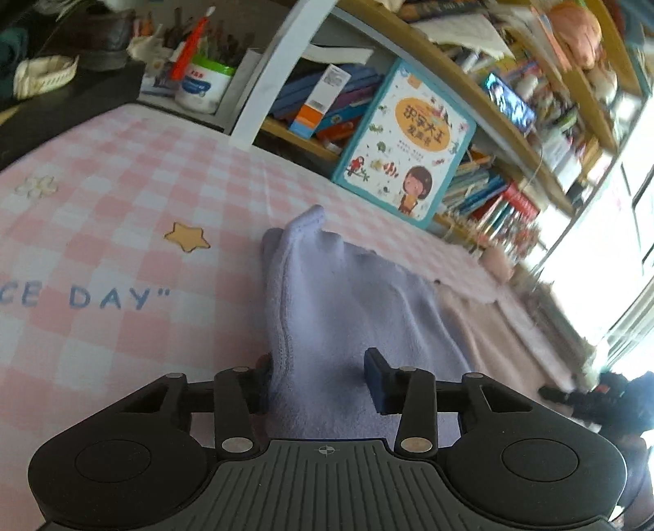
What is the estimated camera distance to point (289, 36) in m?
0.353

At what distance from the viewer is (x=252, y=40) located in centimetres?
49.7

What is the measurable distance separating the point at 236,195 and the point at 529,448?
0.312 meters

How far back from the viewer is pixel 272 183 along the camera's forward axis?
1.224 feet

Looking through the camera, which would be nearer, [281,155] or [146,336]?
[146,336]

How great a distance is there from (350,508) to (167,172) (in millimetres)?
309

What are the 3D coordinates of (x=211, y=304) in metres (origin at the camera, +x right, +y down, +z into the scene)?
(-0.071, 0.013, 0.176)

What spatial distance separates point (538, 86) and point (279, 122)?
0.653m

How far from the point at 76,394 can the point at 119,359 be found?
1.17 inches

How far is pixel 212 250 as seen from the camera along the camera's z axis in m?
0.213

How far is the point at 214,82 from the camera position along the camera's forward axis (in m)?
0.424

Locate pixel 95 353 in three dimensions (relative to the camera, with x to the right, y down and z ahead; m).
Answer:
(-0.109, 0.033, 0.109)

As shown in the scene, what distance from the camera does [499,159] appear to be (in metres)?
0.777

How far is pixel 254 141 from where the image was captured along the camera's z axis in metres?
0.482

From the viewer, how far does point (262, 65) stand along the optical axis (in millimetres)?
401

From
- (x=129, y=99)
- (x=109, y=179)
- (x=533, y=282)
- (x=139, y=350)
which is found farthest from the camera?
(x=533, y=282)

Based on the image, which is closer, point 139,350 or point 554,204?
point 139,350

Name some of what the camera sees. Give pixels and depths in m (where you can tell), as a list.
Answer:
- bookshelf (482, 123): 0.616 m
- window (609, 262)
